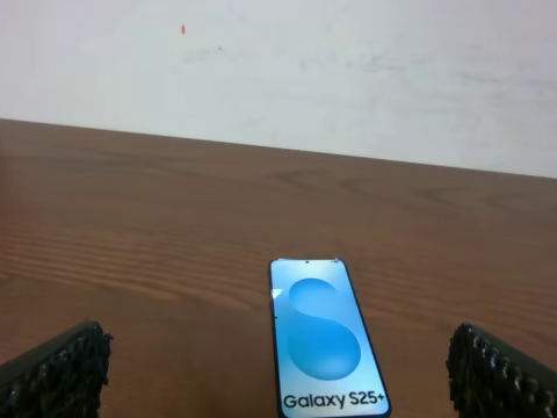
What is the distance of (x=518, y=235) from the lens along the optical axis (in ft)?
1.477

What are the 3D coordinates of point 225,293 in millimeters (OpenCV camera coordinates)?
(-47, 76, 339)

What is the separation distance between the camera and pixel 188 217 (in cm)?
43.6

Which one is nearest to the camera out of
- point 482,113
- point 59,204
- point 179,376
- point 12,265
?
point 179,376

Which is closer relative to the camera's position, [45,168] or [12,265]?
[12,265]

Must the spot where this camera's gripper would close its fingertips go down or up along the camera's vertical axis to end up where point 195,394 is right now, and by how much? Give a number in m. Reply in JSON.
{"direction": "down", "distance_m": 0.093}

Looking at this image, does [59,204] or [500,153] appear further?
[500,153]

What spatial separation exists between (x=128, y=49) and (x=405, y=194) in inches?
18.27

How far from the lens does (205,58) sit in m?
0.567

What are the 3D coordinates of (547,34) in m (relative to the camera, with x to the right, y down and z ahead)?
(0.367, -0.238, 0.505)

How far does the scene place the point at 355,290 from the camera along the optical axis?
0.353m

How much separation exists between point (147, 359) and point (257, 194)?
10.26 inches

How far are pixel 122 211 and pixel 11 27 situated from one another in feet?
1.259

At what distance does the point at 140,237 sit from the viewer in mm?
400

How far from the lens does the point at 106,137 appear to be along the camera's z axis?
2.015ft

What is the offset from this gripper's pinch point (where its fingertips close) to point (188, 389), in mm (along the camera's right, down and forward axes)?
(-62, 91, 165)

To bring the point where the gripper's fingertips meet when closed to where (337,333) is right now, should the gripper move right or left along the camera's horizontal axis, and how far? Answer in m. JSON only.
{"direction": "right", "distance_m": 0.046}

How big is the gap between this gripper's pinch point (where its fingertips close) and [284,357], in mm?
198

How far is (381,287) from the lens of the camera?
360 millimetres

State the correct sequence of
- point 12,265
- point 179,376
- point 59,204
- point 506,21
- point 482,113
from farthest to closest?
1. point 482,113
2. point 506,21
3. point 59,204
4. point 12,265
5. point 179,376

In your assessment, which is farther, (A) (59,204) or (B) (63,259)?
(A) (59,204)

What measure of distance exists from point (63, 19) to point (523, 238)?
2.300 feet

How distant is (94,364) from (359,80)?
1.802ft

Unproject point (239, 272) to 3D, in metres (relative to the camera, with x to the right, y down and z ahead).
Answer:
(-0.037, 0.061, 0.364)

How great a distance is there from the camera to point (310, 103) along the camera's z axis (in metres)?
0.585

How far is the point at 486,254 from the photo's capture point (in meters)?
0.414

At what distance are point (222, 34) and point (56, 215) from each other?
33.4 centimetres
